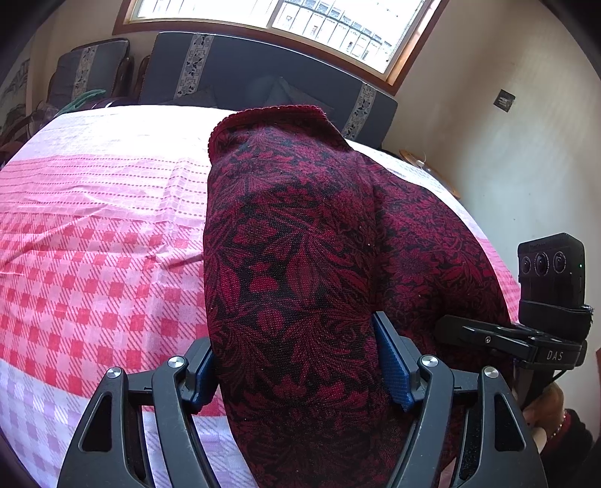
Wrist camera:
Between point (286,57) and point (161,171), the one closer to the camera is point (161,171).
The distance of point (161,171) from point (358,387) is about 305 mm.
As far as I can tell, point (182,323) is 147 mm from the camera.
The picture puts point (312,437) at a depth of 72 mm.
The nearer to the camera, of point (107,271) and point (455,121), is point (107,271).
